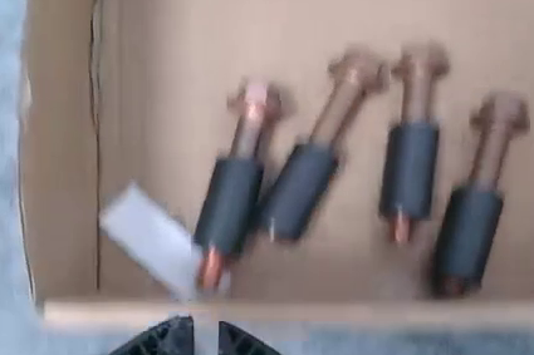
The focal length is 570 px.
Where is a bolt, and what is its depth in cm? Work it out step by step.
Position in the image: (358, 72)
Endpoints: (314, 126), (374, 56)
Span in the image = √((374 − 314)² + (126 − 56)²) = 92 px
Real span ≈ 3.5 cm
Depth = focal length × real span / span in the image = 570 × 3.5 / 92 = 21.7 cm
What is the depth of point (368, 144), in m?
0.217
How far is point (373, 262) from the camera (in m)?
0.212
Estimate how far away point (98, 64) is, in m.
0.210
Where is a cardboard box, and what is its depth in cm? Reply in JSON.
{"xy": [146, 30], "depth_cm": 21.8}
